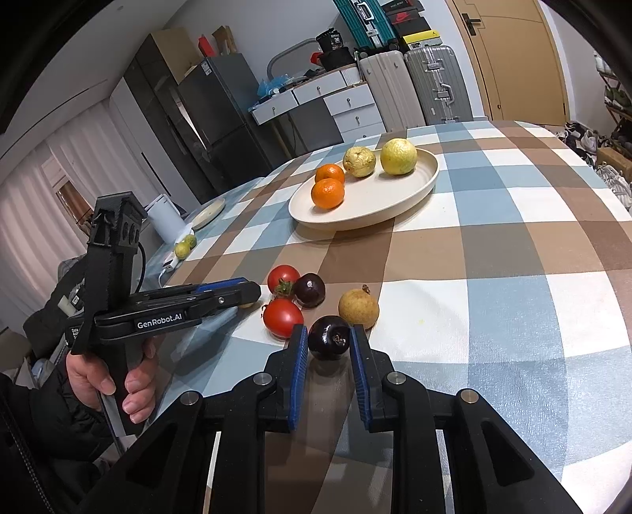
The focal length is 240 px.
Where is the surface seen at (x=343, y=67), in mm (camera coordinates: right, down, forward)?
(110, -1443, 1235)

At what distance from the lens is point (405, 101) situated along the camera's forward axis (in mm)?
1274

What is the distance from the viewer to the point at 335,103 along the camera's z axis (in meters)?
1.440

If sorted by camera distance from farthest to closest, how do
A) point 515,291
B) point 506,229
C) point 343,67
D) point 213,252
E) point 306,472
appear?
point 343,67 > point 213,252 > point 506,229 > point 515,291 > point 306,472

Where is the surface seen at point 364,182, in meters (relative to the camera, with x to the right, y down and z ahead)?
(0.053, -0.128, 0.321)

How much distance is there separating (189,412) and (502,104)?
2489mm

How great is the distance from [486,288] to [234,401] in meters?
0.162

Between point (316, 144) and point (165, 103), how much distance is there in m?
1.806

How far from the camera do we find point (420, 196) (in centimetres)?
21.4

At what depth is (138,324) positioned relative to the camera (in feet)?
0.400

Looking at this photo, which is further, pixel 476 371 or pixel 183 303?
pixel 183 303

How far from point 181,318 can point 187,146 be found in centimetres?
283.9

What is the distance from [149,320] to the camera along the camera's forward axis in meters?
0.126

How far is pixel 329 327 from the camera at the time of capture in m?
0.124

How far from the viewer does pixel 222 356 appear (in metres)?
0.199

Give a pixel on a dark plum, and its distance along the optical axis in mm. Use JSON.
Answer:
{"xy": [329, 342], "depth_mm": 120}

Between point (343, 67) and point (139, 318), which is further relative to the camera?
point (343, 67)

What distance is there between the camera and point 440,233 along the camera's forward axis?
0.647 ft
